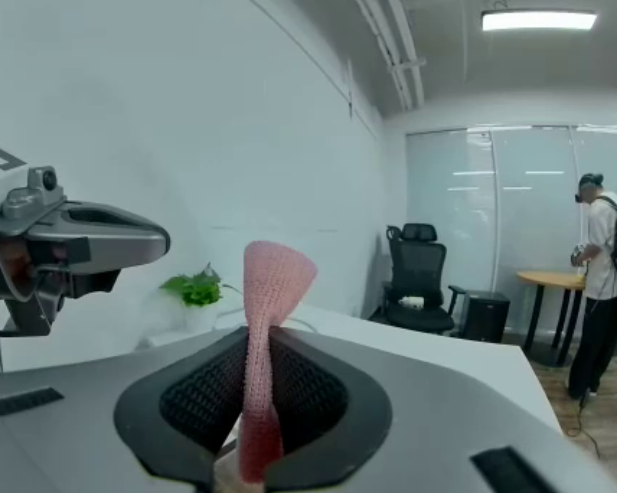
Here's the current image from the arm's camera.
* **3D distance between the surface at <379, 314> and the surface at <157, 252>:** 115.0 in
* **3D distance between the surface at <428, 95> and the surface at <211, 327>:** 132.4 in
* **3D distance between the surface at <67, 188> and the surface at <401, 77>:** 107.2 in
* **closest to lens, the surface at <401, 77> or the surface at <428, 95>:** the surface at <401, 77>
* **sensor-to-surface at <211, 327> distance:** 23.7 in
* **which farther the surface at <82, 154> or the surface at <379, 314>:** the surface at <379, 314>
